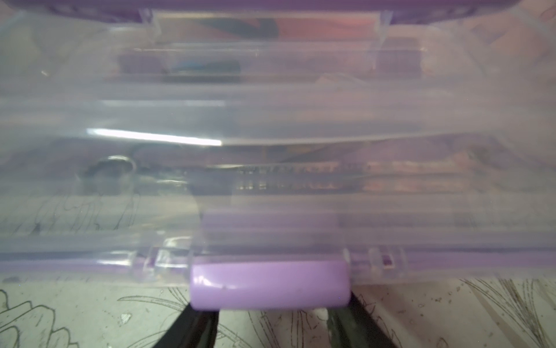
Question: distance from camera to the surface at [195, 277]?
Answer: Roughly 64 mm from the viewpoint.

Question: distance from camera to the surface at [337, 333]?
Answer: Roughly 83 mm from the viewpoint.

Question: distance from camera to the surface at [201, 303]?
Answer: Roughly 63 mm from the viewpoint.

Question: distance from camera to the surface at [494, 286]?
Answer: Roughly 131 mm from the viewpoint.

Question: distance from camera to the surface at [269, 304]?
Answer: Roughly 62 mm from the viewpoint.

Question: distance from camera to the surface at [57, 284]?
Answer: Roughly 131 mm from the viewpoint.

